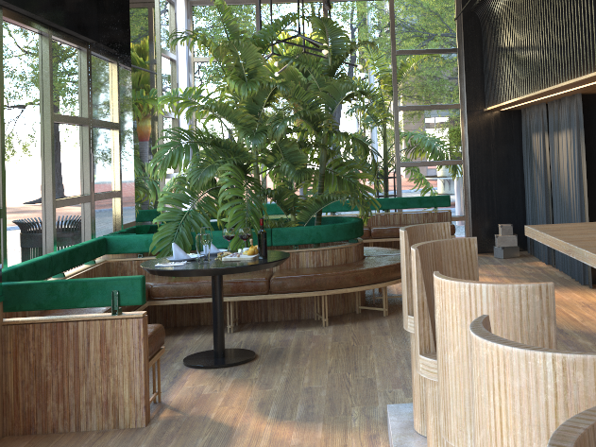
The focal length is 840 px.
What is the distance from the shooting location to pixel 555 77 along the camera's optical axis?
298 inches

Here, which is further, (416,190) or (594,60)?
(416,190)

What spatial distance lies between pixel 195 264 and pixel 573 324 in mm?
3131

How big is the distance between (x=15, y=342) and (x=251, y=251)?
73.5 inches

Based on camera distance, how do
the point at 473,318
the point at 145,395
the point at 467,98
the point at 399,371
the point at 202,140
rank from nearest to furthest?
1. the point at 473,318
2. the point at 145,395
3. the point at 399,371
4. the point at 202,140
5. the point at 467,98

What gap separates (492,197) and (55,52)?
6.71m

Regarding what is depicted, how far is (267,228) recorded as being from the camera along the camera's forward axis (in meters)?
8.22

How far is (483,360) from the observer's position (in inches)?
66.4

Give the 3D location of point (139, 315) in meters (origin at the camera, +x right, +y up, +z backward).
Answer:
(-0.89, -0.51, -5.04)

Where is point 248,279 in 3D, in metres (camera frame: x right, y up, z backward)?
(-0.41, -0.46, -7.42)

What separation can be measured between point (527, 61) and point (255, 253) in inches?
161

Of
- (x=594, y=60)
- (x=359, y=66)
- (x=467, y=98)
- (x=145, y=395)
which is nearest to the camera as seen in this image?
(x=145, y=395)

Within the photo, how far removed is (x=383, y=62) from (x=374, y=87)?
0.38m

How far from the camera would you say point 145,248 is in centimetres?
794

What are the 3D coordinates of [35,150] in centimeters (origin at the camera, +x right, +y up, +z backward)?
(-202, 58, -680)

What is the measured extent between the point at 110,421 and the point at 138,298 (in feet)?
2.30

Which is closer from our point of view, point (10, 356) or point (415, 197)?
point (10, 356)

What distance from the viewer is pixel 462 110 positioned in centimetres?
1188

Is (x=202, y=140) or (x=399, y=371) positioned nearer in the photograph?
(x=399, y=371)

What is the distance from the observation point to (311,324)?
7.66 metres

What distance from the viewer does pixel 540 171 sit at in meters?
10.3

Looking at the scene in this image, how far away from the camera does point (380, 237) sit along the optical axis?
37.7ft

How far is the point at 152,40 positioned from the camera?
345 inches
